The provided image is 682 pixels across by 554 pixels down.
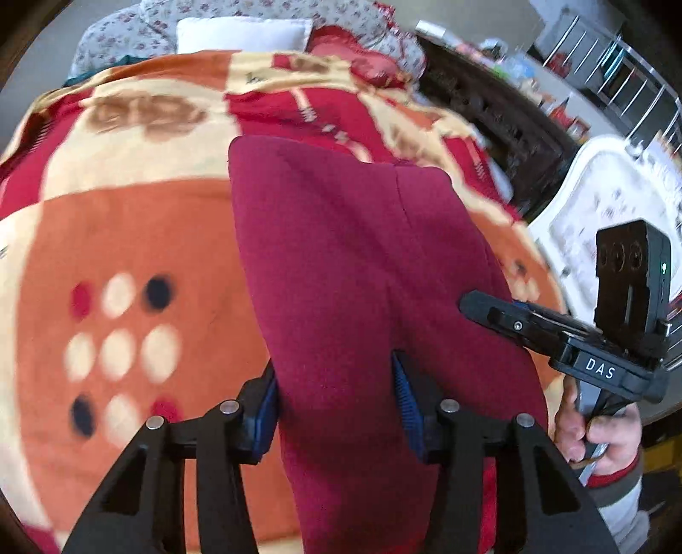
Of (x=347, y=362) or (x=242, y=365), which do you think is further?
(x=242, y=365)

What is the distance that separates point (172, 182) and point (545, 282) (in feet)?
1.970

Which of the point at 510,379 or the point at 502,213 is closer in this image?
the point at 510,379

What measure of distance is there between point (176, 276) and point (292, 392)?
0.159 m

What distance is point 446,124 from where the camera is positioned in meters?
0.560

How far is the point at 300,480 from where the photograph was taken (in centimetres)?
9.4

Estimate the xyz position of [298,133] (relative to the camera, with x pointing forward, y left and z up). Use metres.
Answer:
(0.283, 0.051, 0.191)

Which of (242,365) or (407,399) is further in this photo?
(242,365)

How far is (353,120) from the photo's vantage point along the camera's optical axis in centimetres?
36.2

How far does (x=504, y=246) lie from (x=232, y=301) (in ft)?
1.460

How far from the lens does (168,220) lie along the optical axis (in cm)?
20.1

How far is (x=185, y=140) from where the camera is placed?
0.210 meters

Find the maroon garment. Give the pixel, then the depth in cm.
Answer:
(362, 264), 12.6 cm

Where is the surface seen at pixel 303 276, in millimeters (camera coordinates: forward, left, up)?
(110, 15, 4)

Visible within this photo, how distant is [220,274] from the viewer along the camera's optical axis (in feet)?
0.666

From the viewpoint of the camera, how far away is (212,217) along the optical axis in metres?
0.218

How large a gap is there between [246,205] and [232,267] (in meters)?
0.093

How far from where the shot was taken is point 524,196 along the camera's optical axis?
792 mm
